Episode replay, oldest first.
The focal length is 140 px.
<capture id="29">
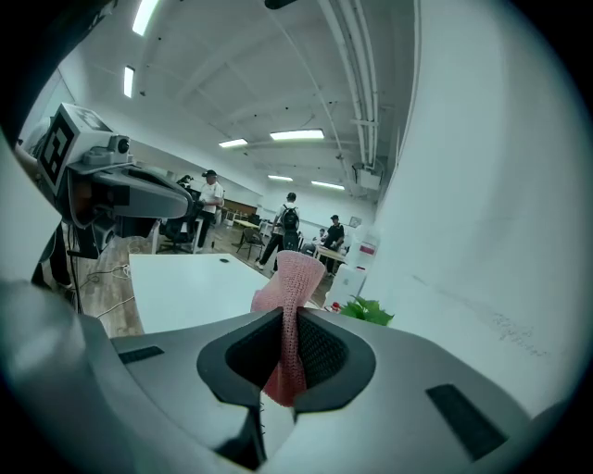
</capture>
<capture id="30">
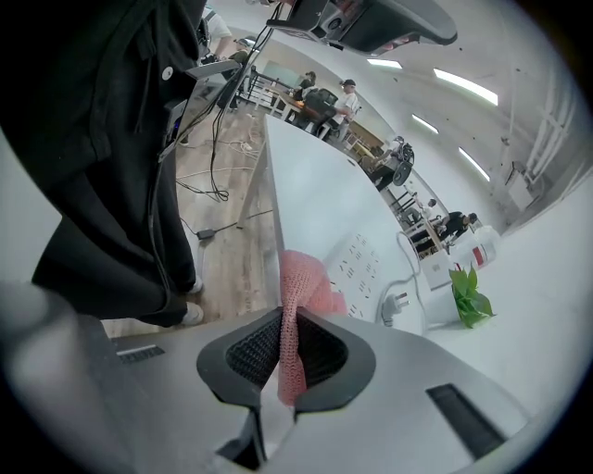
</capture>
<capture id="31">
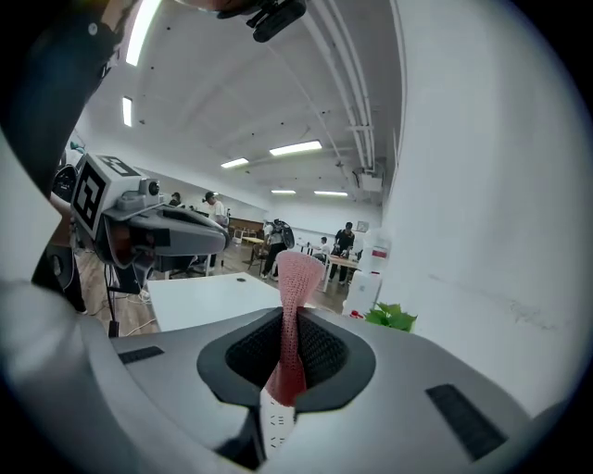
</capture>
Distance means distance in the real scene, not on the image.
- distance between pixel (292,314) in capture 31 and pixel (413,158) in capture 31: 1.0 m
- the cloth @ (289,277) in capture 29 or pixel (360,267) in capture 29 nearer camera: the cloth @ (289,277) in capture 29
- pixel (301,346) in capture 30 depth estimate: 0.1 m
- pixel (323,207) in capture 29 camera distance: 5.0 m
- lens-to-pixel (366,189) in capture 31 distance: 3.5 m
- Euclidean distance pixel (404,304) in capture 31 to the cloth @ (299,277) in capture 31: 0.6 m
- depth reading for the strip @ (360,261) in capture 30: 0.2 m
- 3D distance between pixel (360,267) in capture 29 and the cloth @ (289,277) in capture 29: 1.4 m
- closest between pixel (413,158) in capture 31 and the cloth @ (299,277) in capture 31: the cloth @ (299,277) in capture 31
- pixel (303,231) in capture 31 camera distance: 5.3 m
